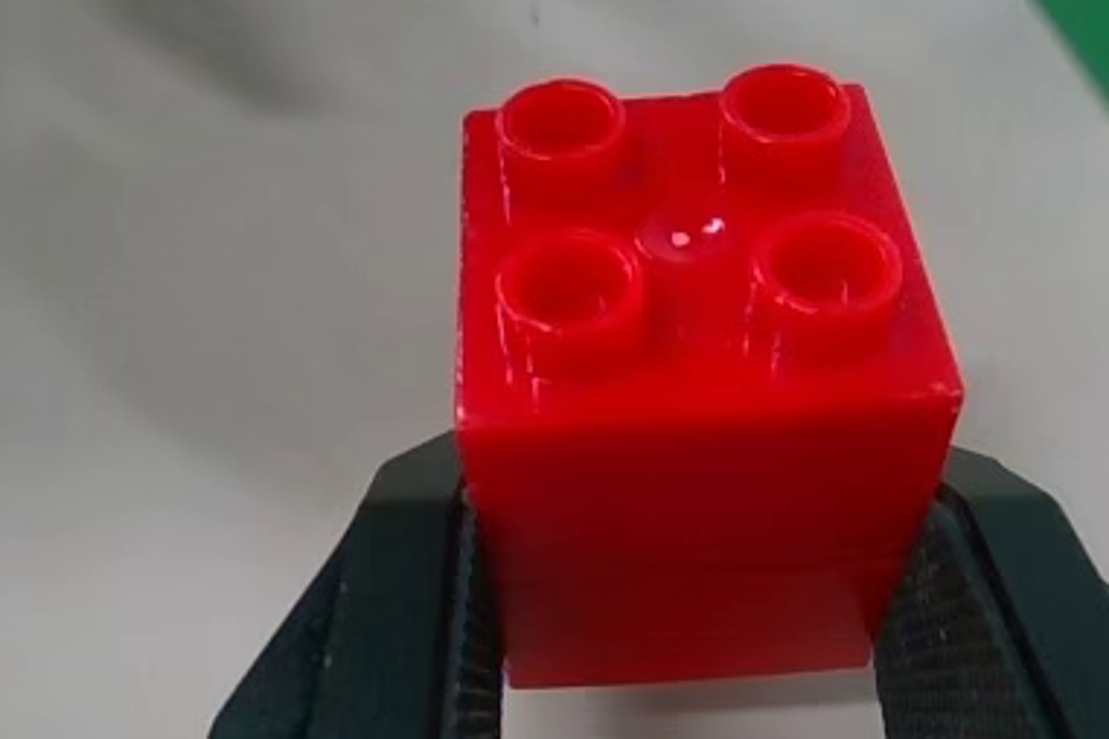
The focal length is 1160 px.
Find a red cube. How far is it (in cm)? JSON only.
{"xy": [711, 379], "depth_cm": 7.1}
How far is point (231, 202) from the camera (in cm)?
15.3
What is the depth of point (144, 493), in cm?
12.6
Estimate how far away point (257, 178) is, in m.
0.155
